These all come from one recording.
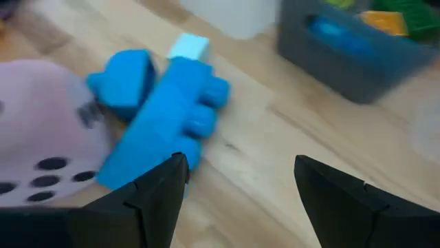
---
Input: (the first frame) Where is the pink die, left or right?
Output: left
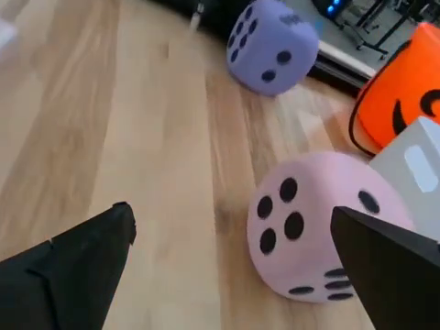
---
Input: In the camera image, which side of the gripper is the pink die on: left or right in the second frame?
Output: right
